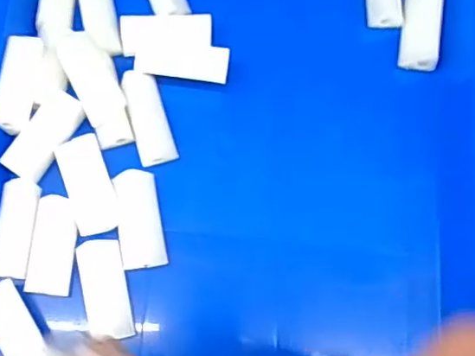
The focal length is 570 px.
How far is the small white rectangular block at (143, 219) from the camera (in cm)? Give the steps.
Edge pixels: (130, 169), (146, 268)
Real size ≈ 4.8 cm
Size in pixels = √((146 - 130)² + (268 - 169)²) = 100 px
Distance = focal length · real size / size in pixels = 570 · 4.8 / 100 = 27.4 cm
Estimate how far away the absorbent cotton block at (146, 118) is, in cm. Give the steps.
Edge pixels: (133, 70), (160, 164)
Real size ≈ 4.8 cm
Size in pixels = √((160 - 133)² + (164 - 70)²) = 98 px
Distance = focal length · real size / size in pixels = 570 · 4.8 / 98 = 27.9 cm
